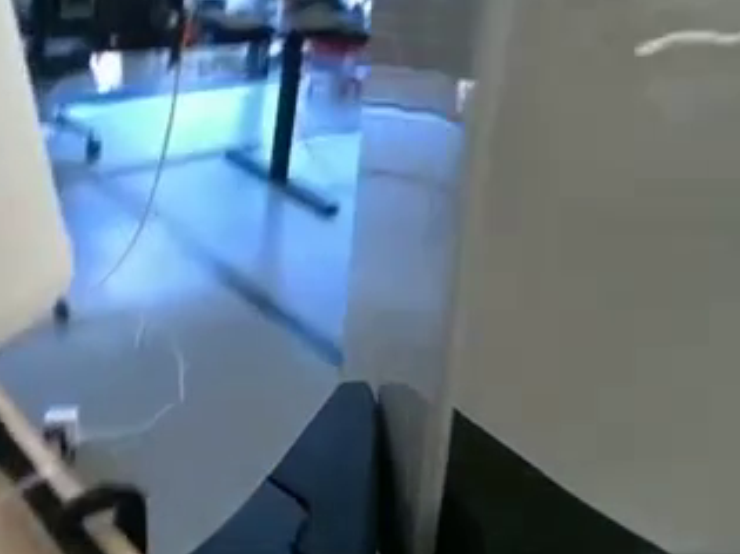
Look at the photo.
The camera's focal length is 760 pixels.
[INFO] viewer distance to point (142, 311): 8.7 feet
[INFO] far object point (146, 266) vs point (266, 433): point (146, 266)
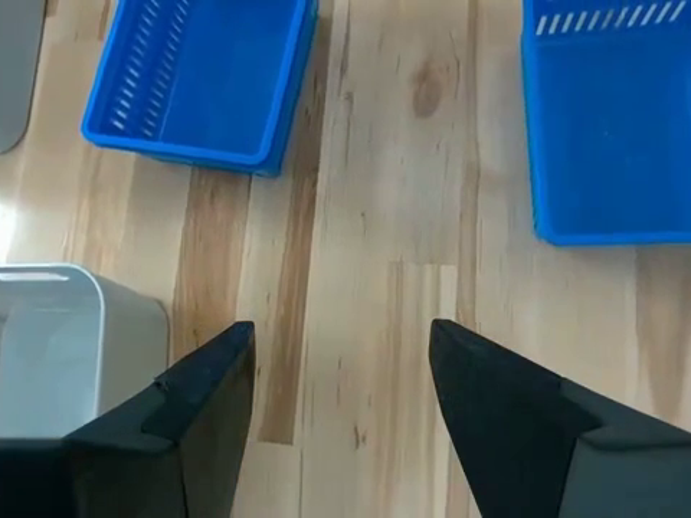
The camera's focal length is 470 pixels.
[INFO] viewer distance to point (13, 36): 1.0 feet
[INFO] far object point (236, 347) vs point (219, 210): point (219, 210)
